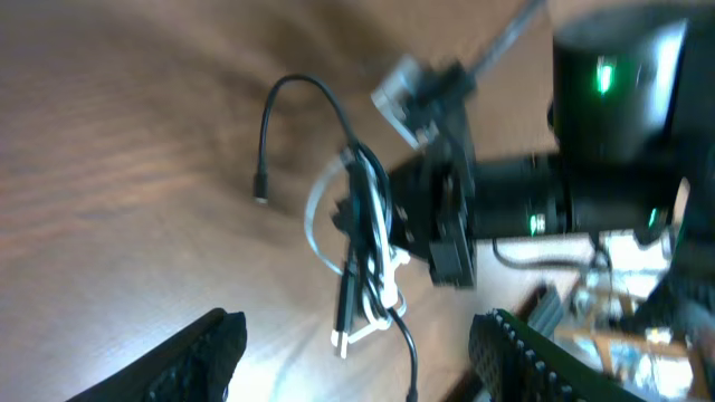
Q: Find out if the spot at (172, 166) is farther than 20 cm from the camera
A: yes
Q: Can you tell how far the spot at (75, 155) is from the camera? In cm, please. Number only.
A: 27.3
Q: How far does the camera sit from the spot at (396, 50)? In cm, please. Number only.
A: 47.7
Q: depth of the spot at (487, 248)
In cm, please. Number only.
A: 54.2
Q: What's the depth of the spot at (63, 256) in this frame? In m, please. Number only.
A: 0.263
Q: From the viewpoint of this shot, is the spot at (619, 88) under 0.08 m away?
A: no
